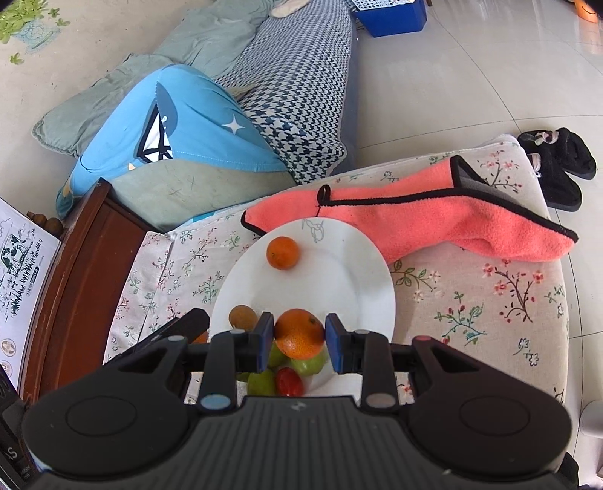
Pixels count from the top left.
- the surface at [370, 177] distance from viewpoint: 30.0 cm
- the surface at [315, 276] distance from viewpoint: 26.2 cm
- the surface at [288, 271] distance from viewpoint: 28.3 cm
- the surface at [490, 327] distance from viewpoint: 16.7 cm
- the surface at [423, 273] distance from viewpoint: 21.8 cm
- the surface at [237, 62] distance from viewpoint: 83.5 cm
